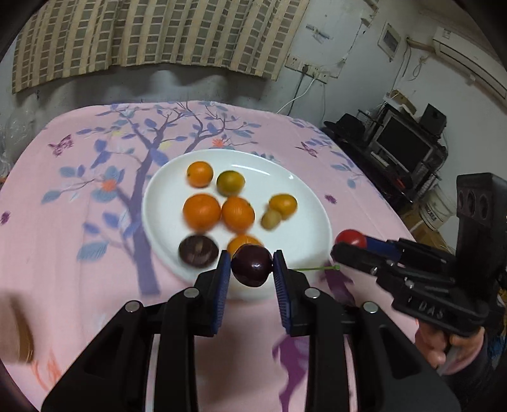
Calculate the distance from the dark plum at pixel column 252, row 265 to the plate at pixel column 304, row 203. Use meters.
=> 0.218
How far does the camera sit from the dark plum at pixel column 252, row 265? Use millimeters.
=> 117
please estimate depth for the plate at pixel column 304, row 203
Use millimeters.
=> 312
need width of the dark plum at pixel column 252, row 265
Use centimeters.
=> 2.6
